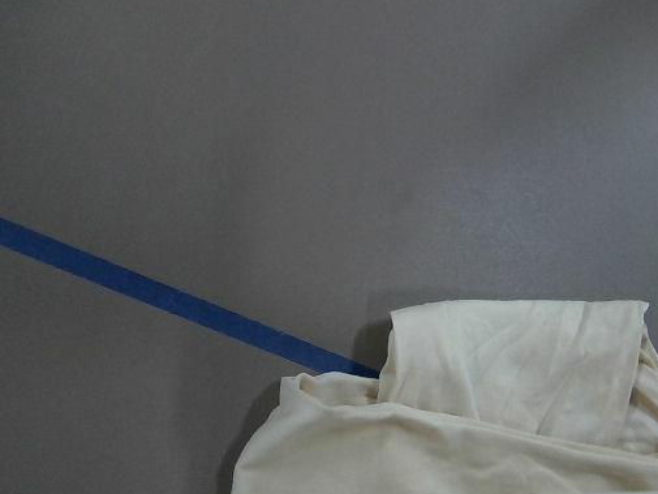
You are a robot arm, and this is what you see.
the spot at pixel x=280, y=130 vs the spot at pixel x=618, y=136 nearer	the spot at pixel x=280, y=130
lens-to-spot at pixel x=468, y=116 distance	317 mm
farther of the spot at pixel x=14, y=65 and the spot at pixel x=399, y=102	the spot at pixel x=399, y=102
